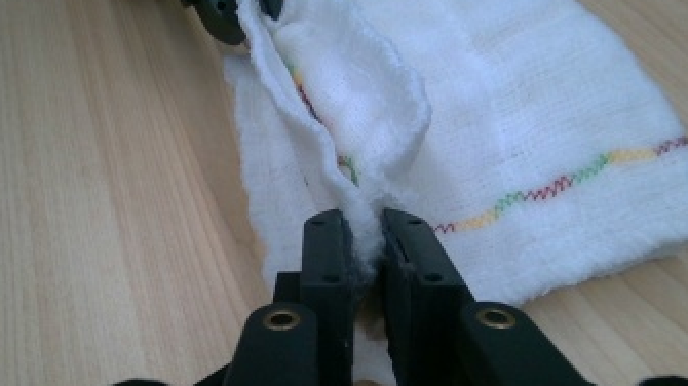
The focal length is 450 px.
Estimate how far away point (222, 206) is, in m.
0.15
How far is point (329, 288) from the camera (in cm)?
7.1
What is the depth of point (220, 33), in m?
0.15
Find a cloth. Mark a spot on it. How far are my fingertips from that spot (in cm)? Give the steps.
Where the fingertips would meet: pixel (361, 241), depth ≈ 11.2 cm
Cloth: pixel (446, 97), depth ≈ 13.4 cm
Forward = object depth − fingertip depth = 13.4 − 11.2 = 2.2 cm
Right of the fingertips ≈ 2.7 cm
Down from the fingertips ≈ -4.2 cm
Distance = √(forward² + right² + down²) = √(2.2² + 2.7² + (-4.2)²) = 5.5 cm
